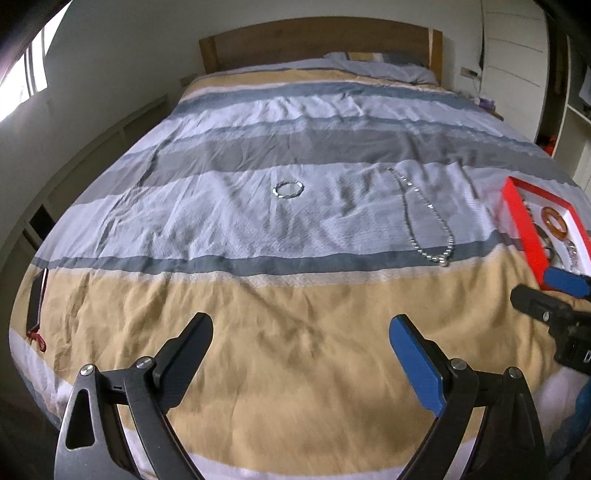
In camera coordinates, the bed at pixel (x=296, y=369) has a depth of 6 inches.
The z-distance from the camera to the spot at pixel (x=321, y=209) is 11 inches.
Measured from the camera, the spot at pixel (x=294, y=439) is 4 inches away.
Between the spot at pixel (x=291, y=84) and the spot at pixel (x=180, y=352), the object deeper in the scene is the spot at pixel (x=291, y=84).
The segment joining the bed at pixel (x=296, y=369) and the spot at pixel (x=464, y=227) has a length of 10 inches.
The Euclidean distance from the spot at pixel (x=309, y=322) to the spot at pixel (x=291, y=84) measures 47 inches.
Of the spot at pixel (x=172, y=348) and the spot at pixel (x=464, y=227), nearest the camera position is the spot at pixel (x=172, y=348).
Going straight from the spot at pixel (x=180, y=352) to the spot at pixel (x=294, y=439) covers 4 inches.
